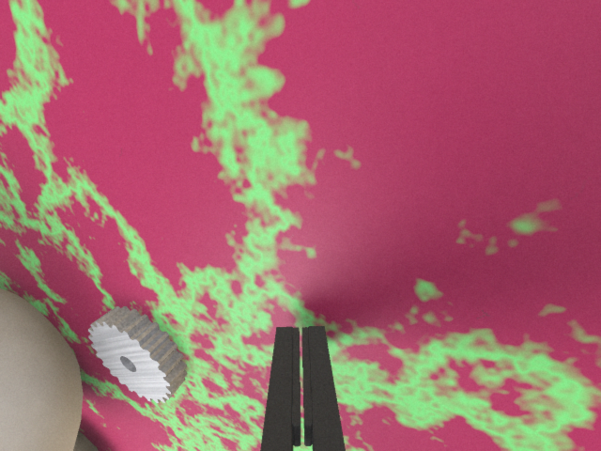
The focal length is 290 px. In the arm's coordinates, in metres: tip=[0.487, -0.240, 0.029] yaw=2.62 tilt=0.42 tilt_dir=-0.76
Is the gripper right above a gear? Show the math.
Gear: at (143, 349)
Spot straight below the gripper: (306, 327)
Offset right in the picture ≈ -0.078 m
Offset up in the picture ≈ -0.033 m
Picture right, in the arm's axes = (cos(yaw), sin(yaw)) = (cos(2.62), sin(2.62)) = (-0.867, 0.498)
Picture up, in the arm's axes = (-sin(yaw), cos(yaw)) = (-0.498, -0.867)
Move = offset right · picture right + offset up · picture up = -0.078 · (-0.867, 0.498) + (-0.033) · (-0.498, -0.867) = (0.084, -0.010) m
Goal = tip + move = (0.487, -0.240) + (0.084, -0.010) = (0.571, -0.250) m
Length of the move = √(0.084² + (-0.010)²) = 0.085 m
Lined up (within 0.02 m)? 0.085 ≥ 0.02, so no
